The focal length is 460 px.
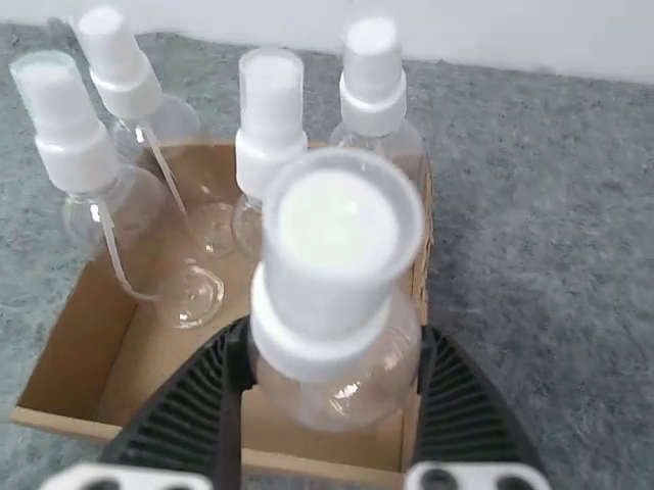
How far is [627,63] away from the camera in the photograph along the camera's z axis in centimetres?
31.6

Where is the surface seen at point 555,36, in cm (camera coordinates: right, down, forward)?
(15.0, -14.4, 31.6)

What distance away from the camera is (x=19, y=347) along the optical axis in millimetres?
251

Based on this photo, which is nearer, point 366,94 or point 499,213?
point 366,94

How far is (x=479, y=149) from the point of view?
0.30 m

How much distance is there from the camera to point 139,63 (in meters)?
0.17

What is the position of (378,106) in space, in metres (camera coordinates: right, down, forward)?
(0.014, -0.046, 0.152)

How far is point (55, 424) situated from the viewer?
0.17m

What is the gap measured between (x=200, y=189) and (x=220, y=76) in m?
0.14

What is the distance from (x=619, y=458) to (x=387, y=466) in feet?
0.33

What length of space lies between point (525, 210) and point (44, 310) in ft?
0.93

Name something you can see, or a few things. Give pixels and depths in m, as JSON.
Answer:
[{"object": "box", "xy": [77, 352], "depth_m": 0.210}]

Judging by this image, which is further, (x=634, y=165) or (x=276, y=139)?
(x=634, y=165)

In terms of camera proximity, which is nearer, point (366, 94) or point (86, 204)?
point (366, 94)

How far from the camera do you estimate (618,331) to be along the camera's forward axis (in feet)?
0.75

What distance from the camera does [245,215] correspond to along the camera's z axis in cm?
16.8

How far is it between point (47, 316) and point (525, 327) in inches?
10.24

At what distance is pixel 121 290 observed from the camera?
0.785 ft
